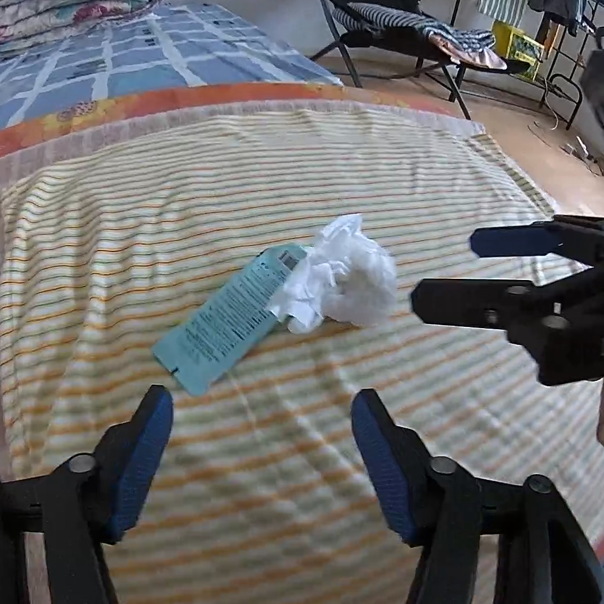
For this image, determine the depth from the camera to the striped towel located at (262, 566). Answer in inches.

4.9 inches.

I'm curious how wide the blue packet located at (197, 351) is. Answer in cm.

3.5 centimetres.

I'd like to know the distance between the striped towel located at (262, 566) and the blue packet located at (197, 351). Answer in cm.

11.0 centimetres.

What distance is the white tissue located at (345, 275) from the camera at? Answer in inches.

7.0 inches.

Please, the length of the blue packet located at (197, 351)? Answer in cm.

10.0 centimetres.

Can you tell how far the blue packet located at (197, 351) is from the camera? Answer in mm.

179 millimetres.

